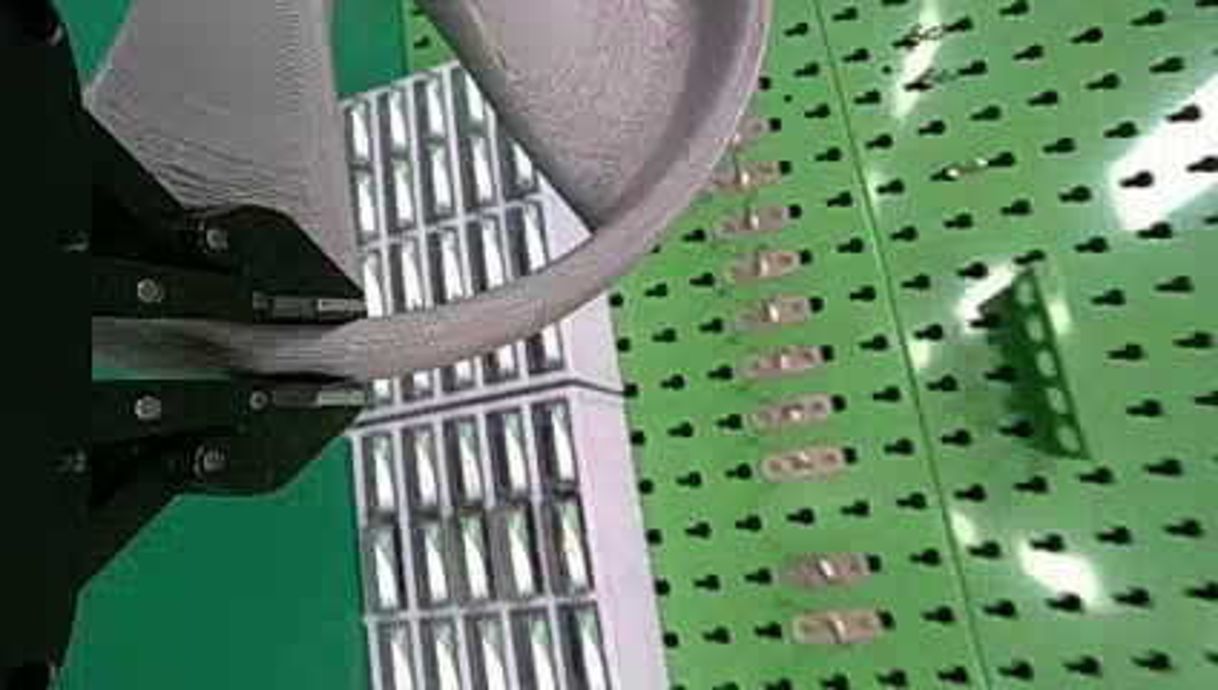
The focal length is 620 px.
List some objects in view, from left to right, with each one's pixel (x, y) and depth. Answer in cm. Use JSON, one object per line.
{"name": "green pegboard", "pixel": [426, 50], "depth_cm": 80.1}
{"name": "green pegboard", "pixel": [932, 401], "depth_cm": 57.2}
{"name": "green perforated bracket", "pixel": [1026, 320], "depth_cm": 53.0}

